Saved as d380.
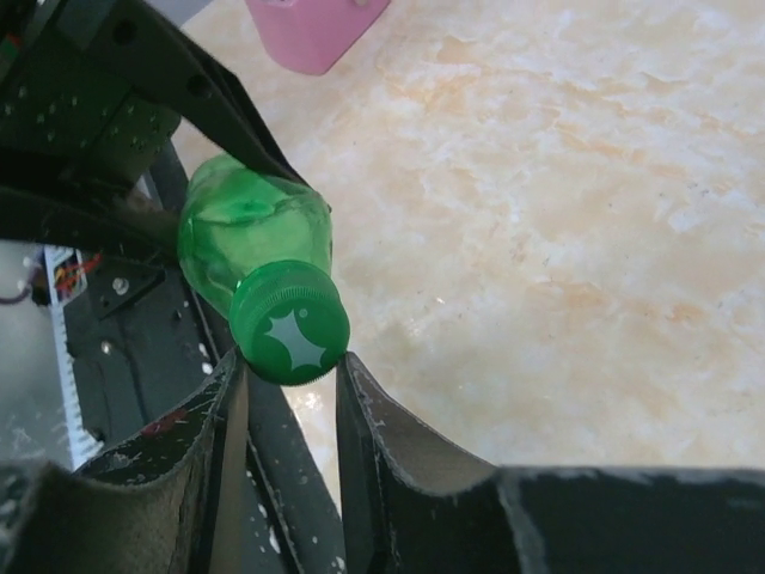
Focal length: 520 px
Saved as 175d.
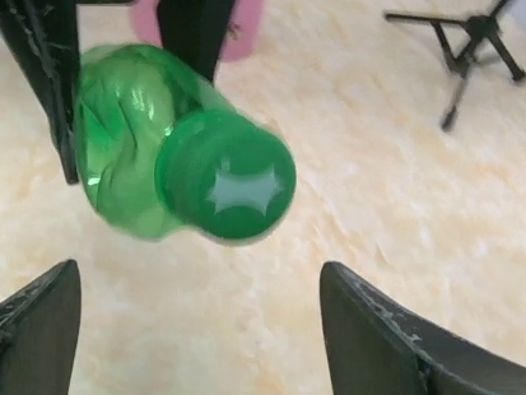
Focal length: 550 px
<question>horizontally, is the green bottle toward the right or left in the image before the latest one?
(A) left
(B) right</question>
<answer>A</answer>
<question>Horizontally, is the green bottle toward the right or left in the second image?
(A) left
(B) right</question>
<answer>A</answer>
